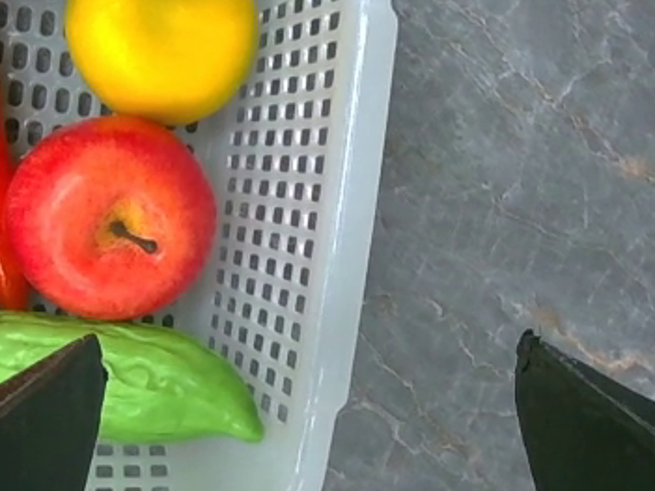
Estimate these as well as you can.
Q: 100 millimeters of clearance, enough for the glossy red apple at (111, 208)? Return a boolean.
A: true
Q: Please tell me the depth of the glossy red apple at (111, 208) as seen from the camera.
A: 261 millimeters
